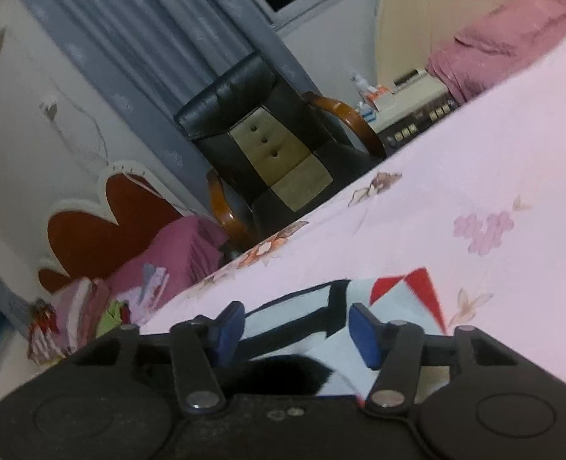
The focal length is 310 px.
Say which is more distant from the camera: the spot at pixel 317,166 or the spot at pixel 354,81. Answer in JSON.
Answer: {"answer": "spot at pixel 354,81"}
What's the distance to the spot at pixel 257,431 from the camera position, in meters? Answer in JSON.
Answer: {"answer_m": 0.048}
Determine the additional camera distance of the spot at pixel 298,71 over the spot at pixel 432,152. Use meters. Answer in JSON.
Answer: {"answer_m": 0.915}
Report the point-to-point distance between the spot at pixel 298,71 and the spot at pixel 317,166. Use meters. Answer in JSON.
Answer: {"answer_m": 0.424}
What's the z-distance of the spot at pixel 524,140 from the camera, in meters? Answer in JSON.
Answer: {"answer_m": 0.191}
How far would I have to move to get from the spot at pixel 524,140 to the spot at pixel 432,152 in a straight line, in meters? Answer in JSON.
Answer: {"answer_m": 0.088}
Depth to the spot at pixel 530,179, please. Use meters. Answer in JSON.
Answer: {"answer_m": 0.170}
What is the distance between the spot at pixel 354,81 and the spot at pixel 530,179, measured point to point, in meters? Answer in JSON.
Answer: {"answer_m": 1.335}
